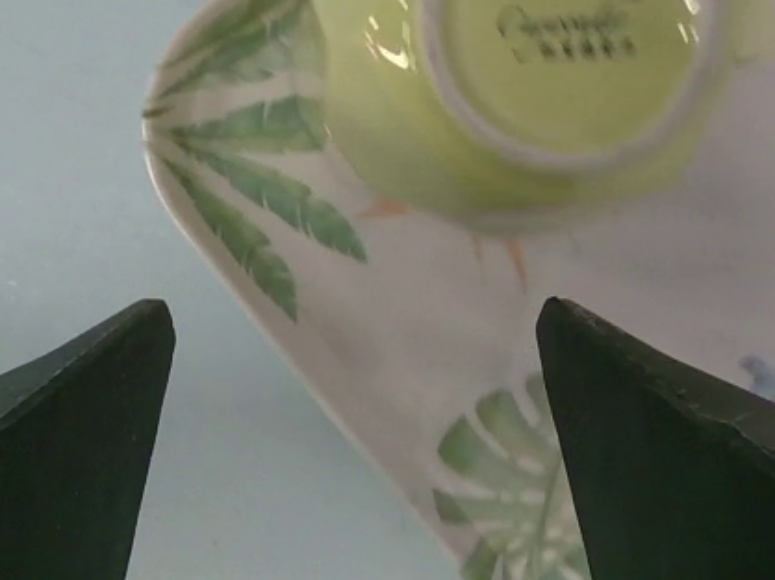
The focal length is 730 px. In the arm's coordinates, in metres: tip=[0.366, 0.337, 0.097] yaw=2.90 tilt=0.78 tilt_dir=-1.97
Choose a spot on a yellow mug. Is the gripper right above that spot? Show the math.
Yellow mug: at (538, 6)
Spot straight below the gripper: (318, 262)
Gap right in the image ~ 0.022 m
Gap up in the image ~ 0.055 m
Image right, in the arm's axes = (cos(yaw), sin(yaw)) = (cos(2.90), sin(2.90)) = (-0.971, 0.239)
Image up, in the arm's axes = (-sin(yaw), cos(yaw)) = (-0.239, -0.971)
Move = gap right * image right + gap up * image up = 0.022 * (-0.971, 0.239) + 0.055 * (-0.239, -0.971) = (-0.035, -0.048) m
Goal = tip + move = (0.366, 0.337) + (-0.035, -0.048) = (0.331, 0.289) m
Length of the move = sqrt((-0.035)**2 + (-0.048)**2) = 0.059 m
Lined up (within 0.02 m)? 0.059 >= 0.02, so no
